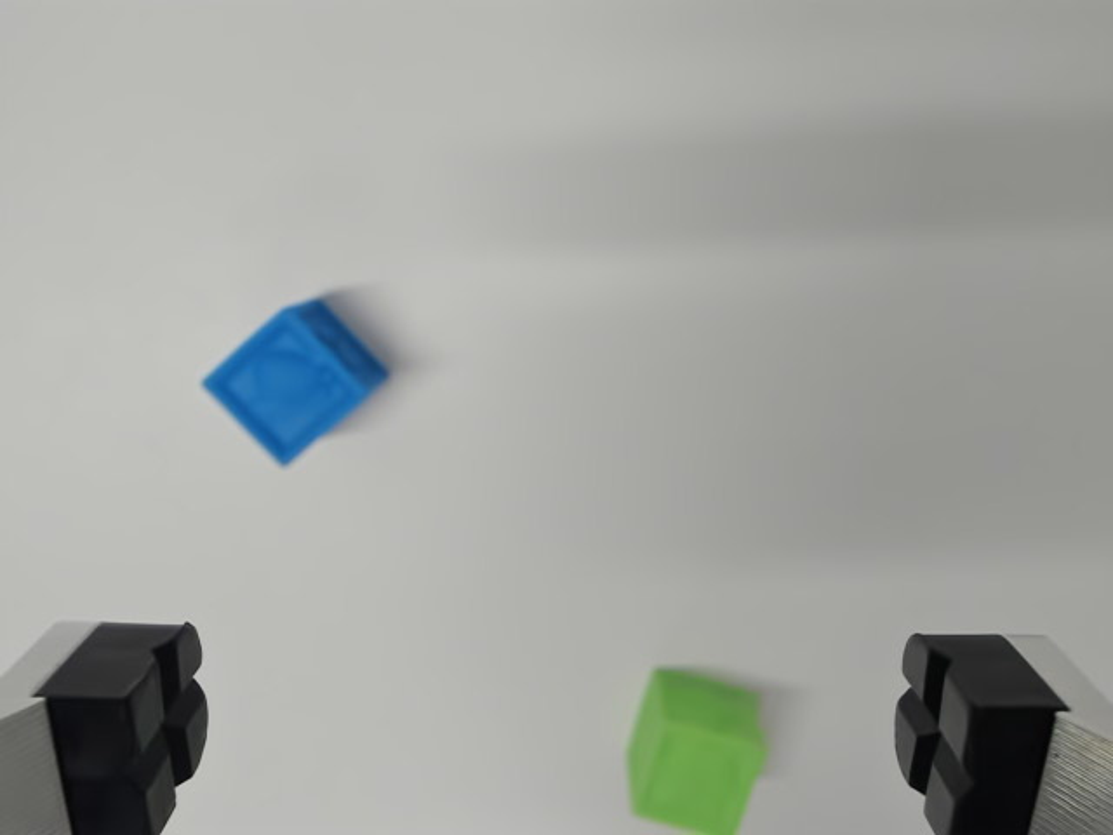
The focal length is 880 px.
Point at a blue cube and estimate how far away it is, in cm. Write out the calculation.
Position in the image: (293, 381)
Edge pixels: (244, 427), (350, 329)
Size in pixels = sqrt((350 - 244)^2 + (427 - 329)^2) = 144 px
Actual size ≈ 7.1 cm
Distance = focal length * actual size / size in pixels = 880 * 7.1 / 144 = 43.4 cm
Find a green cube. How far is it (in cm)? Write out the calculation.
Position in the image: (696, 754)
Edge pixels: (632, 734), (761, 770)
Size in pixels = sqrt((761 - 632)^2 + (770 - 734)^2) = 134 px
Actual size ≈ 7.1 cm
Distance = focal length * actual size / size in pixels = 880 * 7.1 / 134 = 46.6 cm
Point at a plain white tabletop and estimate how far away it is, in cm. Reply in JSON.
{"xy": [731, 347], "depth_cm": 44.7}
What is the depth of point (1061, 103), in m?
0.420
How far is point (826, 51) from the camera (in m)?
0.418
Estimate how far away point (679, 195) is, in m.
0.433
